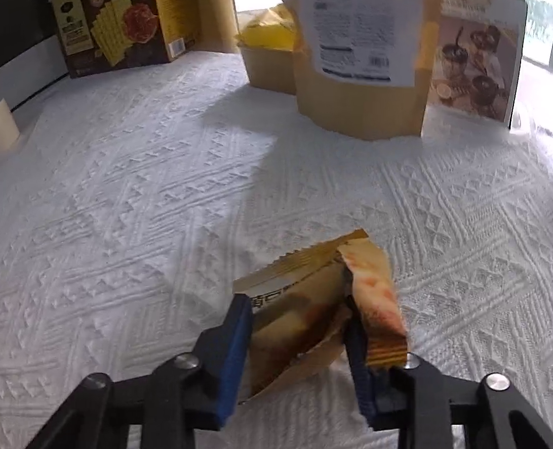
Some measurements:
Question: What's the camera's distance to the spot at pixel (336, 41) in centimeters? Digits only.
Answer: 20.6

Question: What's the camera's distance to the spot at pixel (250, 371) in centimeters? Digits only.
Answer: 11.0

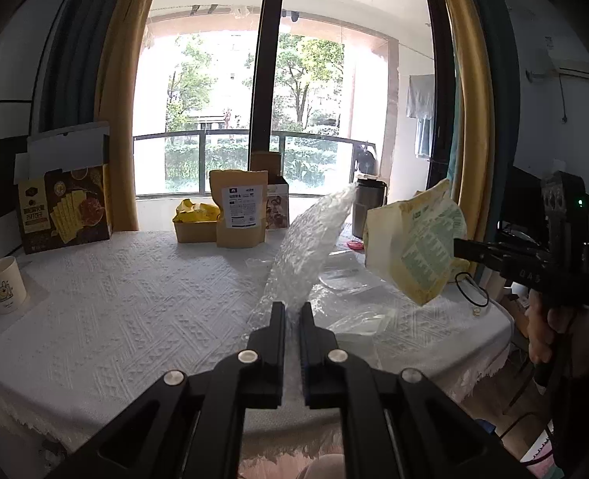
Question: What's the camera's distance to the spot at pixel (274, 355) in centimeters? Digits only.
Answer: 8.1

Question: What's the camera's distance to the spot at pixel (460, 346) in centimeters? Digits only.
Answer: 27.1

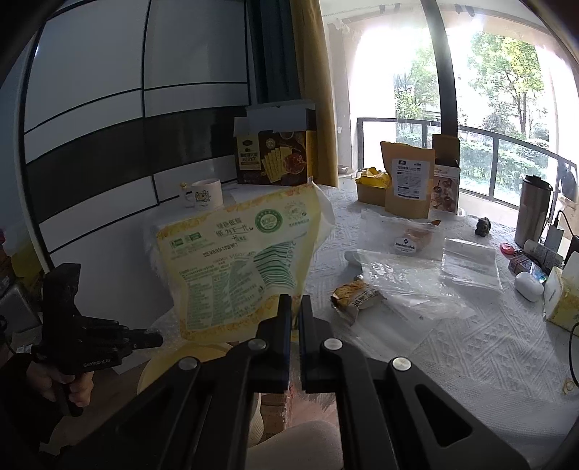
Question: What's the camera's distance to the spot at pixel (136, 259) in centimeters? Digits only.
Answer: 76.2

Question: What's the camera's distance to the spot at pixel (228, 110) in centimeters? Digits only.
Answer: 88.8

